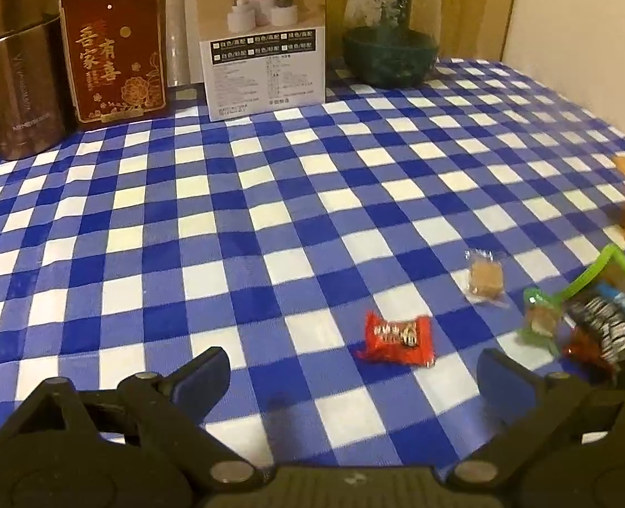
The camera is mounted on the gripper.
Q1. Measure how far the surface at (464, 443) and the surface at (294, 398) are from each other. Use mm.
A1. 87 mm.

Q2. closer one? the surface at (268, 9) / the surface at (91, 386)
A2. The surface at (91, 386).

Q3. Distance, the surface at (498, 377) to the surface at (91, 386), in mm?
A3. 198 mm.

